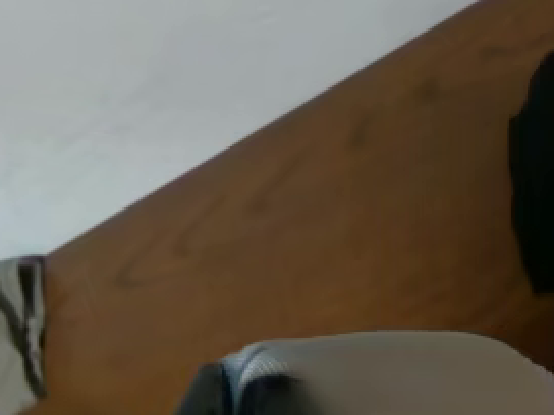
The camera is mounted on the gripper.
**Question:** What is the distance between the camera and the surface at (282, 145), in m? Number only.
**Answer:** 0.784

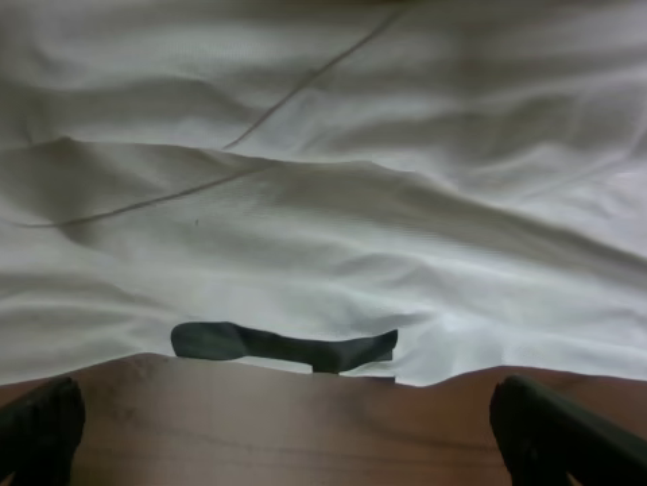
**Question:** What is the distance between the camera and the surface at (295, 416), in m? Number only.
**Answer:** 0.208

